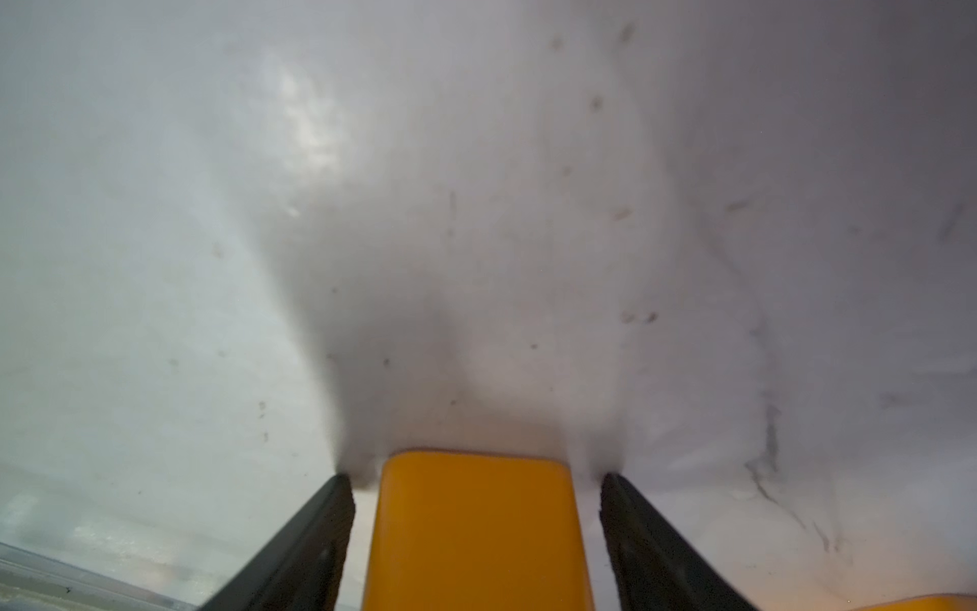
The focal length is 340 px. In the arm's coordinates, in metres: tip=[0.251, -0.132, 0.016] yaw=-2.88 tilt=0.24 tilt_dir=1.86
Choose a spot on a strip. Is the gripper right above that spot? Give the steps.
Strip: pixel (476, 540)
Where the gripper would land: (483, 486)
Offset right in the image ≈ -0.001 m
Offset up in the image ≈ 0.014 m, ignoring height (the point only appears below the landing spot because of the viewpoint)
Image right, in the arm's axes = (cos(yaw), sin(yaw)) = (cos(-2.88), sin(-2.88)) = (-0.966, -0.259)
Image up, in the arm's axes = (-sin(yaw), cos(yaw)) = (0.259, -0.966)
Move = offset right · image right + offset up · image up = -0.001 · (-0.966, -0.259) + 0.014 · (0.259, -0.966) = (0.005, -0.013) m
Goal = tip + move = (0.251, -0.132) + (0.005, -0.013) = (0.256, -0.145) m
Length of the move = √(0.005² + (-0.013)²) = 0.014 m
Lined up (within 0.02 m)? 0.014 < 0.02, so yes
